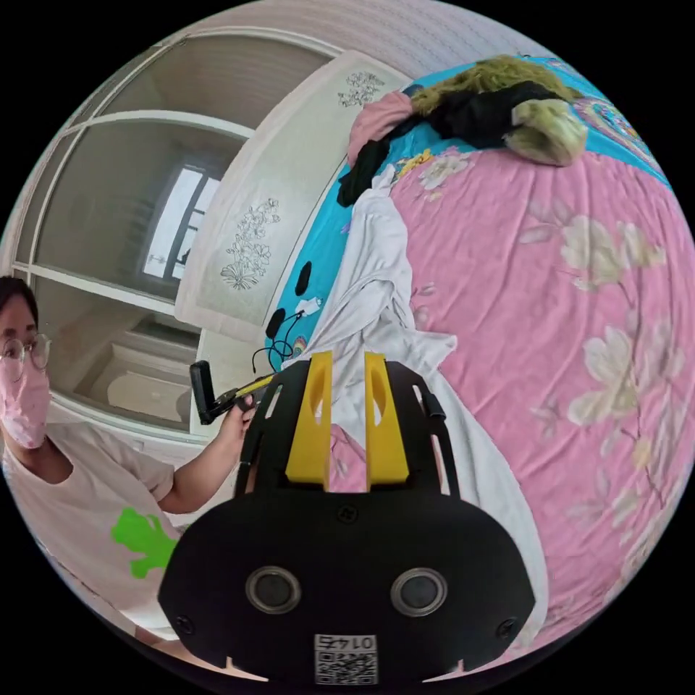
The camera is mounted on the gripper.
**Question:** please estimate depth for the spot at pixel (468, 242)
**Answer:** 21.2 cm

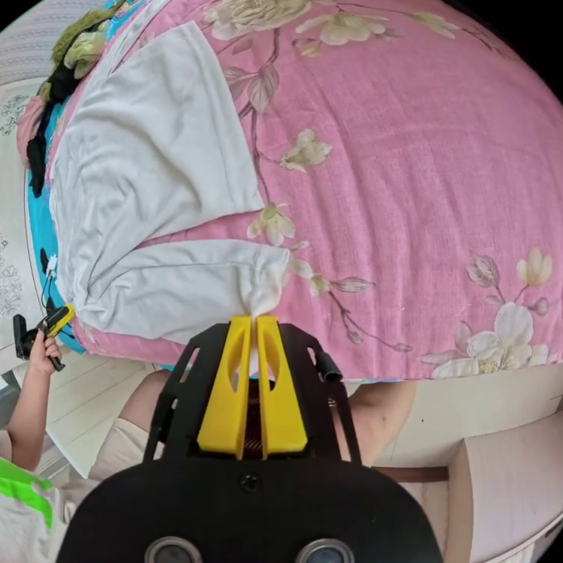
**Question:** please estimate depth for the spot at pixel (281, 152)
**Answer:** 15.3 cm

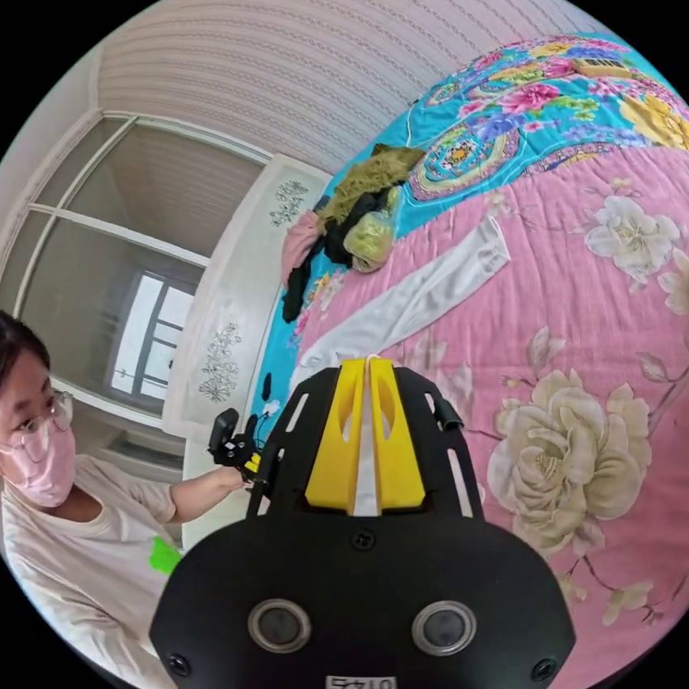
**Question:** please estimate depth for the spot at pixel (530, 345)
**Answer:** 19.7 cm

